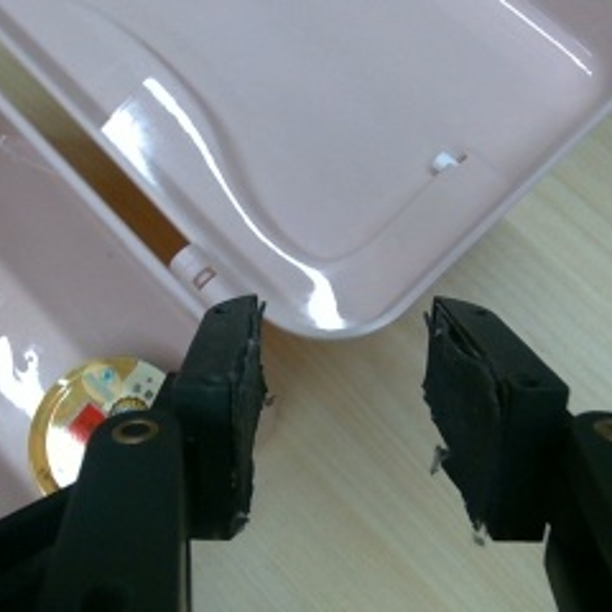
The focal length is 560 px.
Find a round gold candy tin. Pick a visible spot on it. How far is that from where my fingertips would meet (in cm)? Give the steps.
Where the fingertips would meet: at (341, 337), depth ≈ 11.2 cm
Round gold candy tin: at (113, 386), depth ≈ 22.9 cm
Forward = object depth − fingertip depth = 22.9 − 11.2 = 11.7 cm
Right of the fingertips ≈ -8.5 cm
Down from the fingertips ≈ 2.7 cm
Straight-line distance = √(forward² + right² + down²) = √(11.7² + (-8.5)² + 2.7²) = 14.7 cm
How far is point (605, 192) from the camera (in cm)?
26.4
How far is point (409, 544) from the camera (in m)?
0.237
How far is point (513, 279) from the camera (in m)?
0.257
